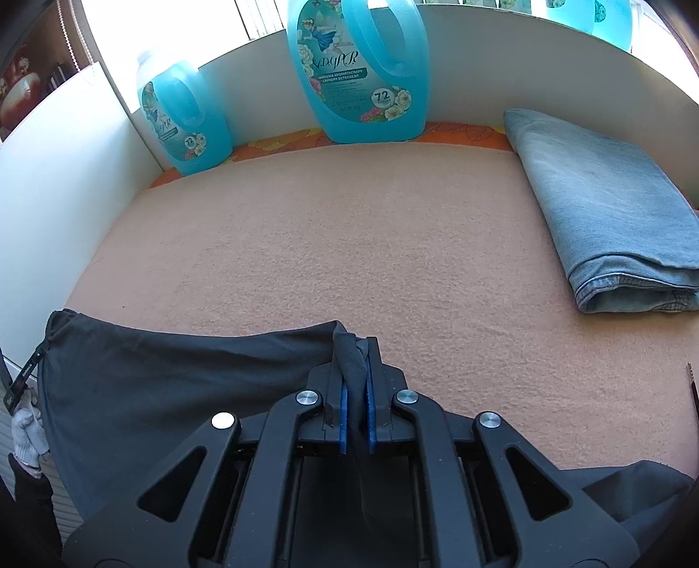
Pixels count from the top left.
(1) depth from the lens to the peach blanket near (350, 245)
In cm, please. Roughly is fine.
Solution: about 21 cm
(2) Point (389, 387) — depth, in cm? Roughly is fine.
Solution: about 9 cm
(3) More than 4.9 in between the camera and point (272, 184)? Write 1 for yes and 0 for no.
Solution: 1
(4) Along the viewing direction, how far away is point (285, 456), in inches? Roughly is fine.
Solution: about 2 in
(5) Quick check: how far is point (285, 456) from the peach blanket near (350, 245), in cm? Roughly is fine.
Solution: about 17 cm
